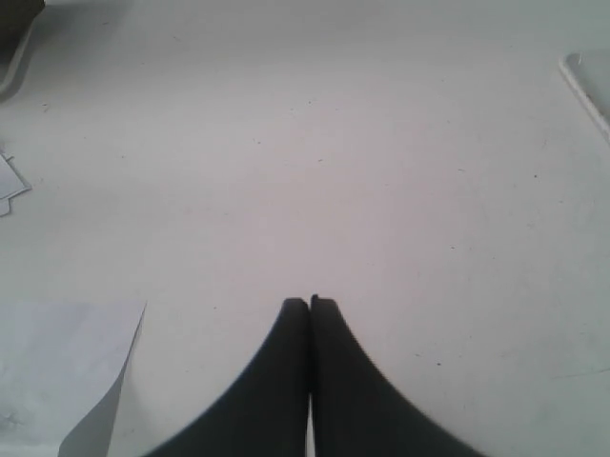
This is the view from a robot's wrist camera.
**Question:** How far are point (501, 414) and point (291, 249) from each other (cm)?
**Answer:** About 14.9 cm

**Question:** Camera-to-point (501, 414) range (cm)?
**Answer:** About 22.8 cm

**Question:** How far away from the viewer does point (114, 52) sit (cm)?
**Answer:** About 52.5 cm

